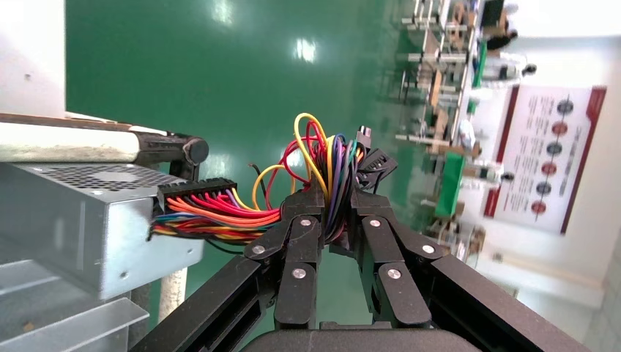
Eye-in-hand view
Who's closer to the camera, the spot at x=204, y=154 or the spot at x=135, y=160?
the spot at x=135, y=160
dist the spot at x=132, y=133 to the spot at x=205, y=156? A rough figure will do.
8 cm
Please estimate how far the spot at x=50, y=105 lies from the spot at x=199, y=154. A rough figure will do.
29 cm
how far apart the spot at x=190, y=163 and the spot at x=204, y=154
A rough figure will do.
2 cm
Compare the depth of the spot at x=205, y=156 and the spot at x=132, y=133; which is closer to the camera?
the spot at x=132, y=133
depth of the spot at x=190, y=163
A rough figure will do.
34 cm
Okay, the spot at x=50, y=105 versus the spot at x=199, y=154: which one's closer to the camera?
the spot at x=199, y=154
